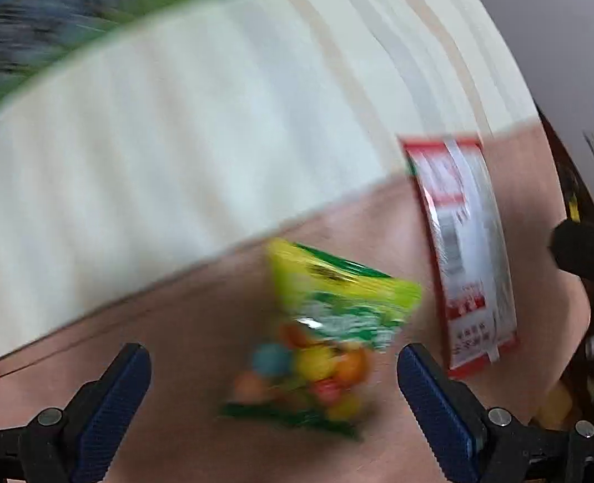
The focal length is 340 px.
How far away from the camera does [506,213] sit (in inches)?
6.86

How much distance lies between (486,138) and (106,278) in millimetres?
218

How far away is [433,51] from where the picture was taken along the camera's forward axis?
17.3 centimetres

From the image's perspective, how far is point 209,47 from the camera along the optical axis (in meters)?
0.147

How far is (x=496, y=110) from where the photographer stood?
7.06 inches

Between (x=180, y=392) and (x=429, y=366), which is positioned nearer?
(x=429, y=366)

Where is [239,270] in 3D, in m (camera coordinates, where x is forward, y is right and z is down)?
(0.150, -0.025, 0.013)

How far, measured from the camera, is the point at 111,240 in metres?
0.137

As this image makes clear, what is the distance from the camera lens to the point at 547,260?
184 millimetres

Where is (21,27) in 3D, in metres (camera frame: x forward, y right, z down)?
(0.108, -0.142, -0.116)

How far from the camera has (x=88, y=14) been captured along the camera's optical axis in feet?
0.428

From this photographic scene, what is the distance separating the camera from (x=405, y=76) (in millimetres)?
166

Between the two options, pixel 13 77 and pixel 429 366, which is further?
pixel 13 77

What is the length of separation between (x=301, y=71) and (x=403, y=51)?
0.218ft

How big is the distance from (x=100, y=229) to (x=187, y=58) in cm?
9.3

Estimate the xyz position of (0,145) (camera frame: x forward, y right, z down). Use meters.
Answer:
(0.130, -0.162, -0.055)

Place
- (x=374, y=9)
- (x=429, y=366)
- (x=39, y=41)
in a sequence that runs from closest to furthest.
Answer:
(x=429, y=366) < (x=39, y=41) < (x=374, y=9)

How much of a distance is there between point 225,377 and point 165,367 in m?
0.028

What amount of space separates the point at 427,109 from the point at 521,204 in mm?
85

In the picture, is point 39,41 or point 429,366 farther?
point 39,41

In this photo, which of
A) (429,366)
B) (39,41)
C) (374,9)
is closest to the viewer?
(429,366)

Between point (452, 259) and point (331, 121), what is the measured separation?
9.0cm

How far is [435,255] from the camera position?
6.35 inches
